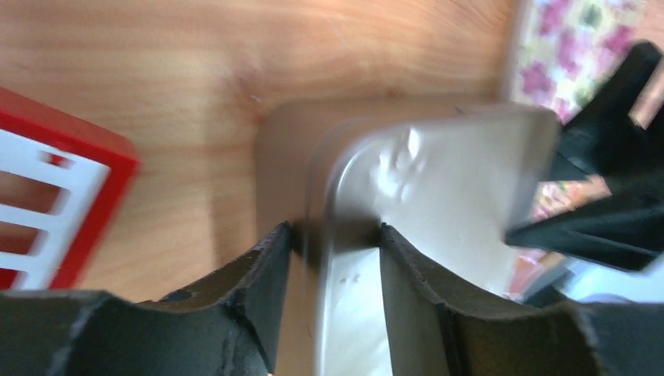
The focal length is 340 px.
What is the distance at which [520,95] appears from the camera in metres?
0.287

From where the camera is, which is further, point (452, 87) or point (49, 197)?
point (452, 87)

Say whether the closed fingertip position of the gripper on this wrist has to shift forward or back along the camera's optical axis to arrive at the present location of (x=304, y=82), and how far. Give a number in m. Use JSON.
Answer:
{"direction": "forward", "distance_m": 0.019}

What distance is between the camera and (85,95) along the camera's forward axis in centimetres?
11.9

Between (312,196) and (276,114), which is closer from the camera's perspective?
(312,196)

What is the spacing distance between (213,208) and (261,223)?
0.082ft

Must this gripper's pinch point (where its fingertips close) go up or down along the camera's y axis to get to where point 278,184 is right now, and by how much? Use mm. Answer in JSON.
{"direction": "up", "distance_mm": 20}

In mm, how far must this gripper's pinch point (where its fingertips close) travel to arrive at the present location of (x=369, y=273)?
25

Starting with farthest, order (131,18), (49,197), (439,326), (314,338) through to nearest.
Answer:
1. (314,338)
2. (131,18)
3. (49,197)
4. (439,326)

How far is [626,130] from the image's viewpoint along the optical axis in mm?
217

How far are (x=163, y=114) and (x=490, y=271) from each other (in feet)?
0.706

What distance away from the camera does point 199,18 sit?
0.131 meters

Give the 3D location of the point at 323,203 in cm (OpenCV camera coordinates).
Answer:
(-0.5, 0.4, 12.3)

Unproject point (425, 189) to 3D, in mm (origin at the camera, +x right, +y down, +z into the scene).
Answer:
(40, -1, 153)

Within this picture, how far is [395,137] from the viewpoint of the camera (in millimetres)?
129

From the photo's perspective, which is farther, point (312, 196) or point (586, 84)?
point (586, 84)

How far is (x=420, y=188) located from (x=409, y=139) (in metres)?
0.027

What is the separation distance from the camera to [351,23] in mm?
172

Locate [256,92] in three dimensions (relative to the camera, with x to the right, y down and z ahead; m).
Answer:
(-0.038, -0.045, 0.156)

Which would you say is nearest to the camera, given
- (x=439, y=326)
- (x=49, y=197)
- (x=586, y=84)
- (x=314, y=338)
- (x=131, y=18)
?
(x=439, y=326)

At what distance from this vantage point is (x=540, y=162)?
222 millimetres

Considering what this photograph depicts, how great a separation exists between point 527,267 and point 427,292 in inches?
18.72

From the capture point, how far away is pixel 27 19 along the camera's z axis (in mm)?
104

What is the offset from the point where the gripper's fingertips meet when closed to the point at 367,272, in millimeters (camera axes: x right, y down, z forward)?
(14, 19, 0)

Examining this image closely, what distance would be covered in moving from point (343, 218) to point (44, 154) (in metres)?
0.092

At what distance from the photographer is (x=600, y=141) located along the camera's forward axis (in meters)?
0.224

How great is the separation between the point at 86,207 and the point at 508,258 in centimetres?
24.6
